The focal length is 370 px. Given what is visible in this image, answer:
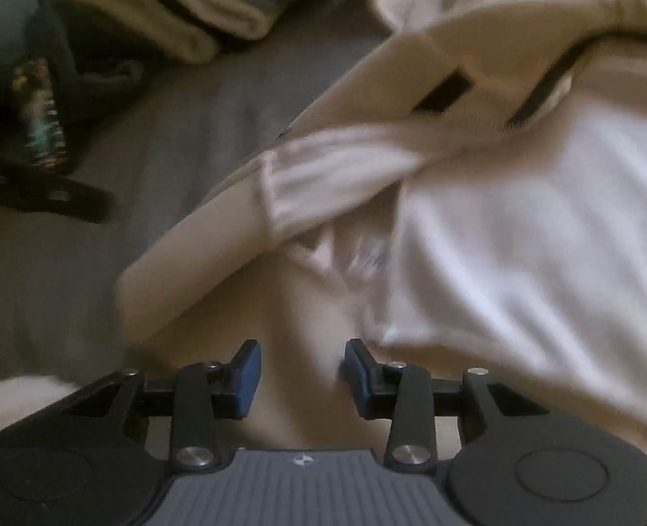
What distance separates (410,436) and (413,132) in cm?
21.3

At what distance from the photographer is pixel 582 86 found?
25.8 cm

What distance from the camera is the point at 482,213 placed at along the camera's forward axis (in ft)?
0.718

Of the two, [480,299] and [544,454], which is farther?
[480,299]

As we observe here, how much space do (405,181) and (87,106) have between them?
0.365 m

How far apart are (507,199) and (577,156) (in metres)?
0.084

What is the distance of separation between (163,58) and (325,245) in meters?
0.357

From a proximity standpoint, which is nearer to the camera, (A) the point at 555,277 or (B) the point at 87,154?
(A) the point at 555,277

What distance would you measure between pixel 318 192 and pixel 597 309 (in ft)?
0.600

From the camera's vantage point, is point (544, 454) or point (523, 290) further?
point (523, 290)

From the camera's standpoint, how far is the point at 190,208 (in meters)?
0.272

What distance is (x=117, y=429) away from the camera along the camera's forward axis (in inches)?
2.42

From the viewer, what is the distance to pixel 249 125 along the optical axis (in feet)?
1.018

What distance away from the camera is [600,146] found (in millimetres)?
227

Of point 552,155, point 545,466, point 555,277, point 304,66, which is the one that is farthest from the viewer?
point 304,66

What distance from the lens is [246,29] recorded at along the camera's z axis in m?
0.355

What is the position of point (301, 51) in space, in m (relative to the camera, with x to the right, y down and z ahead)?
(-0.022, -0.232, 0.359)

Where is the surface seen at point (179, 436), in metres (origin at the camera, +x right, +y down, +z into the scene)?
(-0.028, 0.035, 0.064)

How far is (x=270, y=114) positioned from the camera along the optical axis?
1.024 ft

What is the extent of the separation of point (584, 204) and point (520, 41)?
138 mm

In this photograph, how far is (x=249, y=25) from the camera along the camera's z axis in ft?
1.158

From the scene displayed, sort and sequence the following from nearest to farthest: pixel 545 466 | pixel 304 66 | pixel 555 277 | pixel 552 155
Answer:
1. pixel 545 466
2. pixel 555 277
3. pixel 552 155
4. pixel 304 66

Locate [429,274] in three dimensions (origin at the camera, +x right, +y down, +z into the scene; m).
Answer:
(0.062, 0.007, 0.210)
